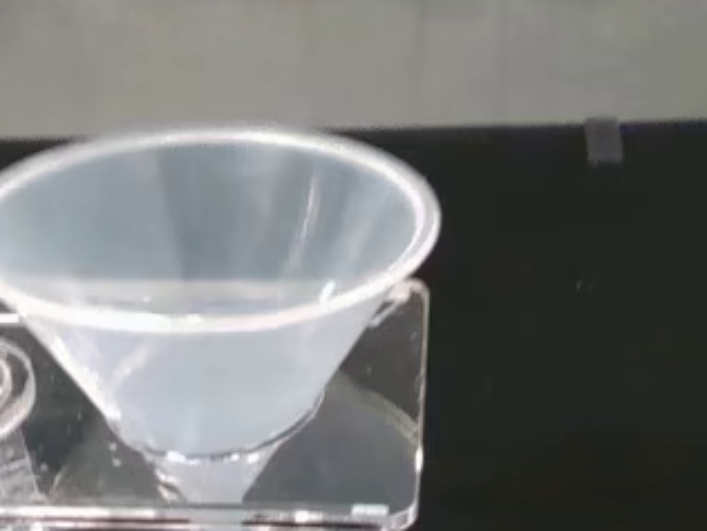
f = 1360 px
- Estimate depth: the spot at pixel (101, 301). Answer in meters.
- 0.269 meters
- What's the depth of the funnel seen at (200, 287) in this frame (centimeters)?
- 28.0 centimeters
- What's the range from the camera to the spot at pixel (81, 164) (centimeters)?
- 27.5 centimeters
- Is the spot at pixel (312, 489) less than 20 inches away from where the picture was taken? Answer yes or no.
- yes
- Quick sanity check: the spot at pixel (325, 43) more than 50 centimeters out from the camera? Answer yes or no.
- yes
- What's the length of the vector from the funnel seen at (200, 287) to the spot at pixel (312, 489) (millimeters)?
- 54 millimeters
